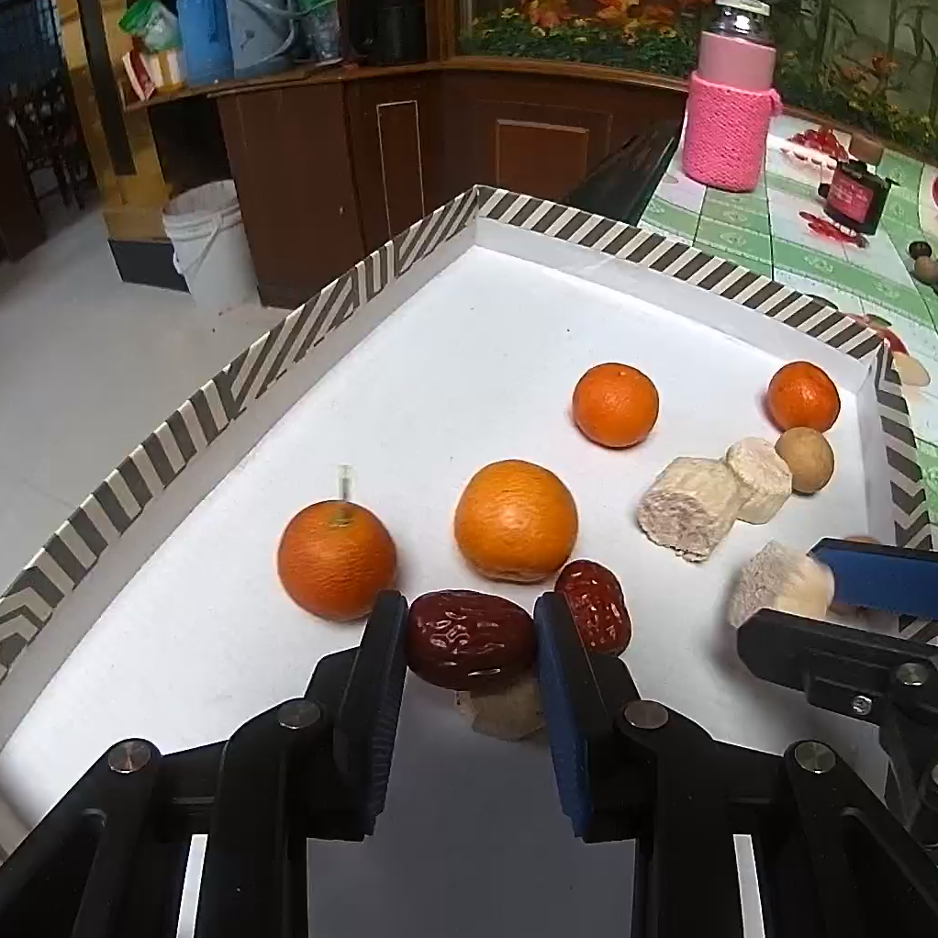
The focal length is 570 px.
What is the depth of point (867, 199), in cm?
37.1
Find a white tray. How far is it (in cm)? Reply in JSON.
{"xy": [473, 930], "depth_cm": 9.9}
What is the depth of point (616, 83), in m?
1.006
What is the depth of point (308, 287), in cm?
157.5
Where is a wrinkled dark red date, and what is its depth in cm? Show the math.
Location: (463, 640)
Endpoints: (470, 591), (470, 687)
Size in the image = 687 - 591 = 96 px
True size ≈ 2.0 cm
Distance = focal length * true size / size in the image = 570 * 2.0 / 96 = 11.9 cm
